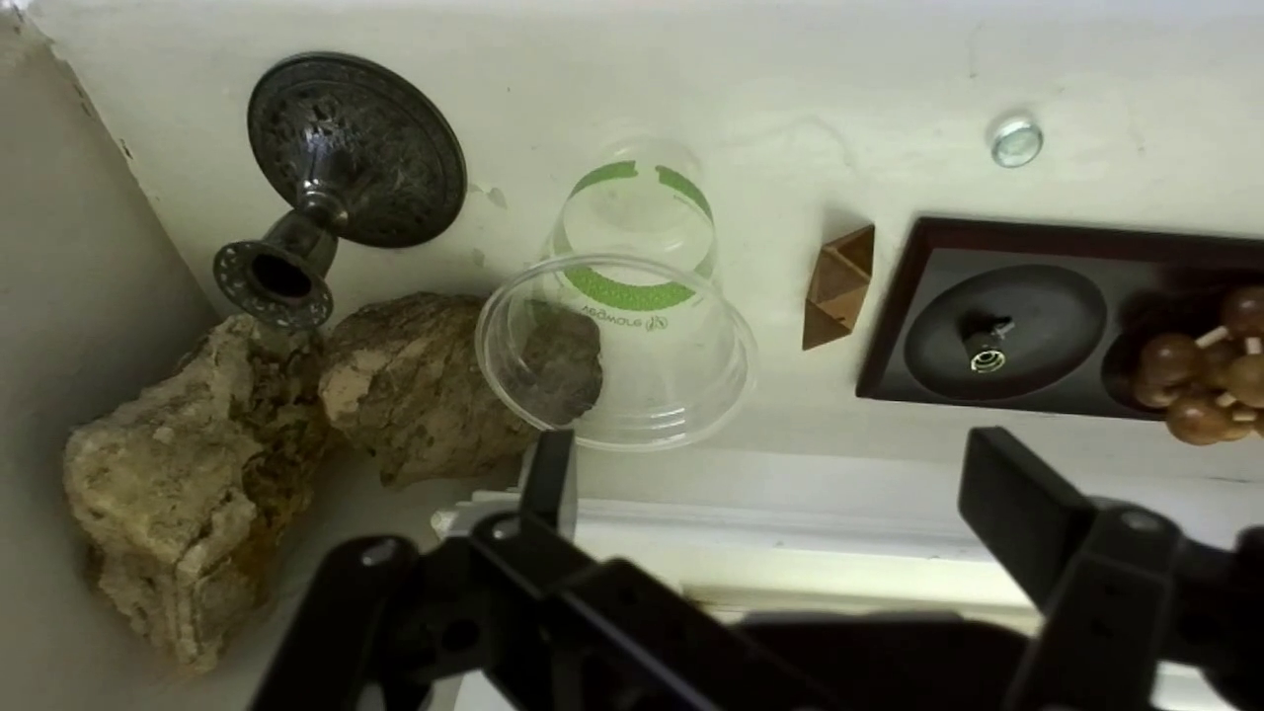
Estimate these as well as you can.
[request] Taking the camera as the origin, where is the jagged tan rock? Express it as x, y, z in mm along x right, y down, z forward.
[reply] (-193, 53, 311)
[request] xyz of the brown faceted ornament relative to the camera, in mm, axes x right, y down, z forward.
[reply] (91, -33, 324)
